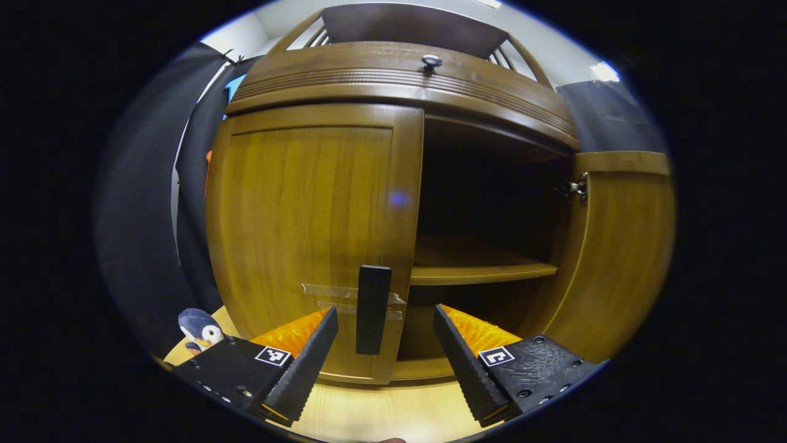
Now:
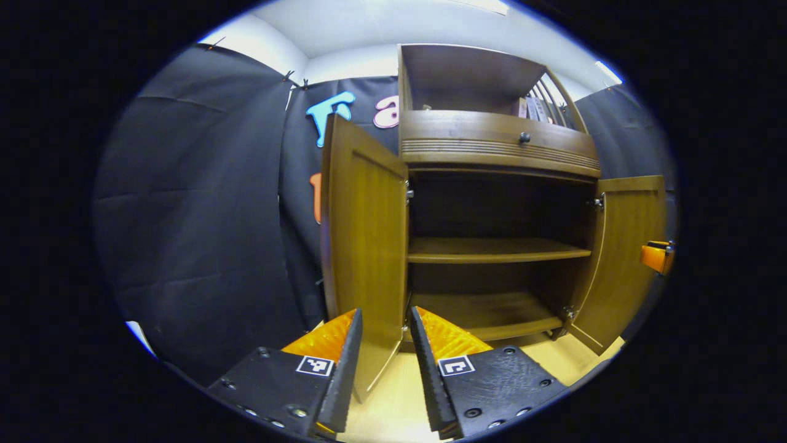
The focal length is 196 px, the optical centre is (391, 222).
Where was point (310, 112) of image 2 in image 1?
[228, 86]
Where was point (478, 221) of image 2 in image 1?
hidden
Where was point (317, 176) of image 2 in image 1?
[210, 152]
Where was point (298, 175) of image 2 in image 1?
[197, 153]
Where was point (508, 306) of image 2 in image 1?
[418, 329]
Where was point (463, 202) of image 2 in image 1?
hidden
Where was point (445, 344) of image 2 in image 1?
on the gripper
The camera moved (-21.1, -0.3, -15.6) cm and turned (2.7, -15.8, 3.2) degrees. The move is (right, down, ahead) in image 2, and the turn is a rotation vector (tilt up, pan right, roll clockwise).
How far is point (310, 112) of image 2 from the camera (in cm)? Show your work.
In image 1: (228, 86)
Lens distortion: too large to triangulate
Estimated depth ≈ 77.5 cm
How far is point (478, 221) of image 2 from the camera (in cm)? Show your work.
In image 1: hidden, so can't triangulate
Estimated depth ≈ 67.0 cm
